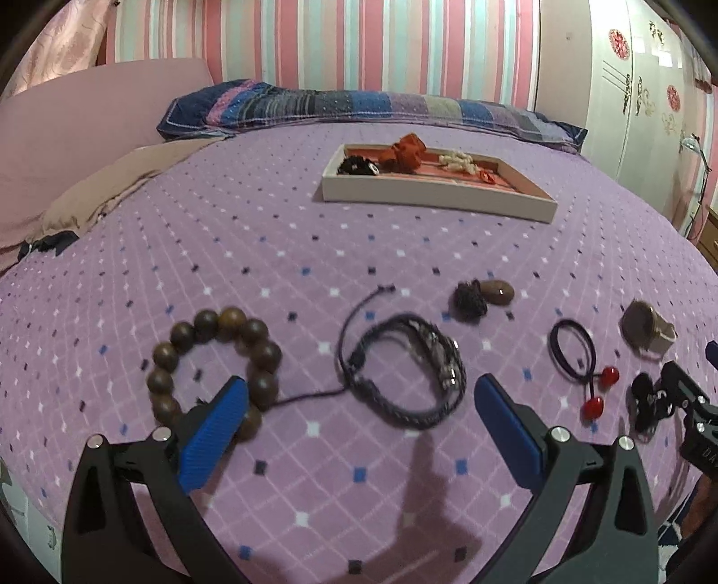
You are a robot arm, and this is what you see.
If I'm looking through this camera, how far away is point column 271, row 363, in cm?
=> 14.7 cm.
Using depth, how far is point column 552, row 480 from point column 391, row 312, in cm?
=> 15.2 cm.
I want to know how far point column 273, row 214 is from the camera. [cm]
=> 30.7 cm.
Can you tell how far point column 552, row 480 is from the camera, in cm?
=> 4.4 cm.
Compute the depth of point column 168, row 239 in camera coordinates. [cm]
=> 27.1 cm.
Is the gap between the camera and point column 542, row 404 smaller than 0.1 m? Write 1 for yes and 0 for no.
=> 0
